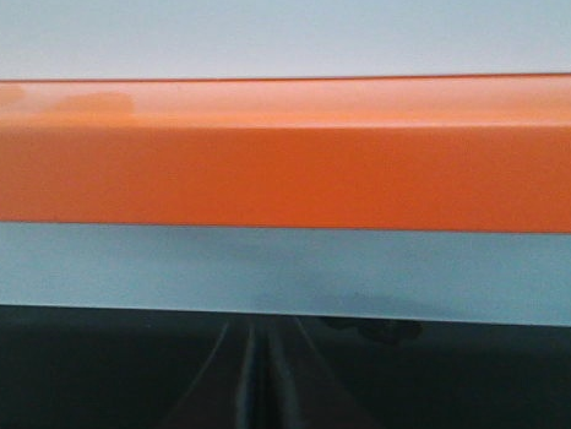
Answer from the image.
So how far away from us is pixel (98, 0) in this picture?
a: 0.121 m
b: 0.067 m
Answer: a
Is pixel (53, 151) more in the foreground than pixel (344, 322)?
a: Yes
b: No
Answer: a
Give the 3D distance separating pixel (53, 145) and pixel (150, 194). Use metres.
Answer: 0.020 m
How far is pixel (98, 0) located from pixel (53, 151) in metres?
Answer: 0.033 m
camera to pixel (150, 194) distance pls
a: 0.493 m
b: 0.117 m
c: 1.011 m
d: 0.241 m
Answer: b
